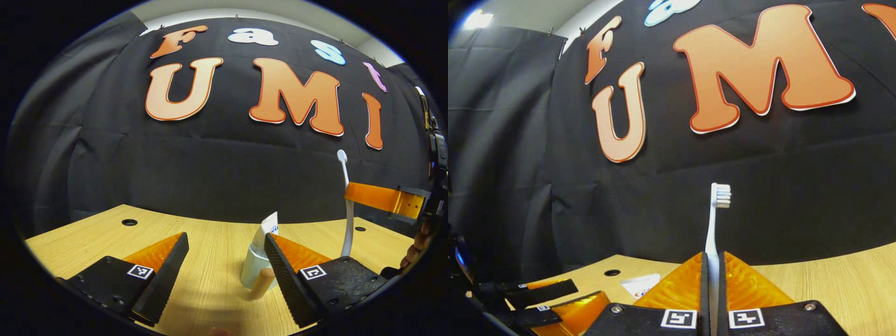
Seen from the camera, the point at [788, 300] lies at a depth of 65 millimeters.
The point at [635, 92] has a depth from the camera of 559 millimeters.
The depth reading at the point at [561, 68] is 825 millimeters.
